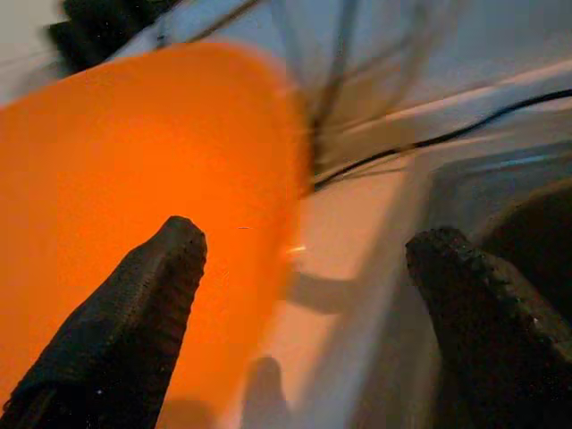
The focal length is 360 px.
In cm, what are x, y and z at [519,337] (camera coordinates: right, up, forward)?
(4.1, -2.2, 6.1)

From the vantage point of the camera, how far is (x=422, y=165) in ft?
1.098

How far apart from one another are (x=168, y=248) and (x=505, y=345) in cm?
7.1

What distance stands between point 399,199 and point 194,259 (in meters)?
0.253

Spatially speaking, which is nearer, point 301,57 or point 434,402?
point 434,402

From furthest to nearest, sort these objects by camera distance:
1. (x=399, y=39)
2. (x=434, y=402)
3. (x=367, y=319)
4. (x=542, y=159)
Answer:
1. (x=399, y=39)
2. (x=542, y=159)
3. (x=367, y=319)
4. (x=434, y=402)

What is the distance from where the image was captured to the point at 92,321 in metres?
0.060

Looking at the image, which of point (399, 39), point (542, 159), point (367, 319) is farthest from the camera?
point (399, 39)

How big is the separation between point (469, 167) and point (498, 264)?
0.832 ft

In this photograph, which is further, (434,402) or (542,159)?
(542,159)

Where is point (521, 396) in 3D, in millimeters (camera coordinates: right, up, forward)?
(41, -33, 61)

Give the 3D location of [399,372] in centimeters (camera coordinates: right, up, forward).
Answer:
(5.6, -8.1, 17.5)

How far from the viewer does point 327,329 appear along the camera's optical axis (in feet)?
0.719

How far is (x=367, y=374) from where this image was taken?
0.181 m

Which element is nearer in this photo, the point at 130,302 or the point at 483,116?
the point at 130,302

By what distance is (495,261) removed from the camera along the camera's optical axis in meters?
0.074

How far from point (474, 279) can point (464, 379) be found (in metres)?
0.023

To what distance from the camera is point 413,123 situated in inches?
14.29

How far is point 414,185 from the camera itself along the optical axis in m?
0.317

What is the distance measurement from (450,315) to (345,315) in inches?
5.80

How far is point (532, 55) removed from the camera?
296mm

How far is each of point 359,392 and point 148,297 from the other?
146mm

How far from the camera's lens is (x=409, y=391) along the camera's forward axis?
166 millimetres
